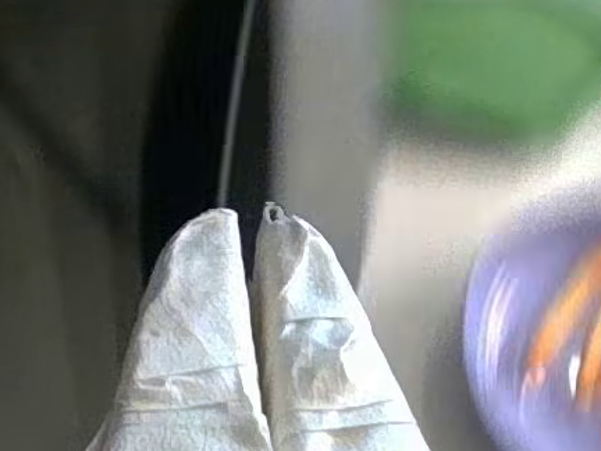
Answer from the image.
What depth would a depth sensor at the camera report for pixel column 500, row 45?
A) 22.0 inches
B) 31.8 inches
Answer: A)
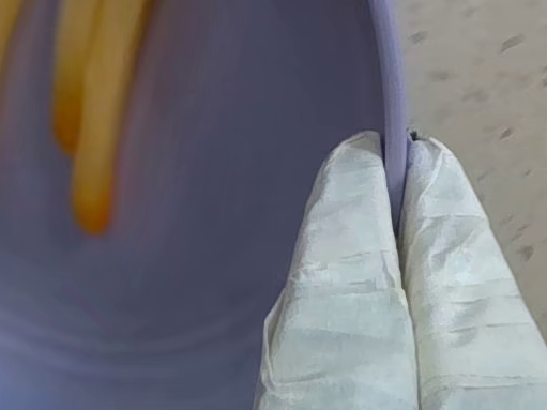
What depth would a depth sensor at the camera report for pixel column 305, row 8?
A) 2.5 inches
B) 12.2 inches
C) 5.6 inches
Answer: C)
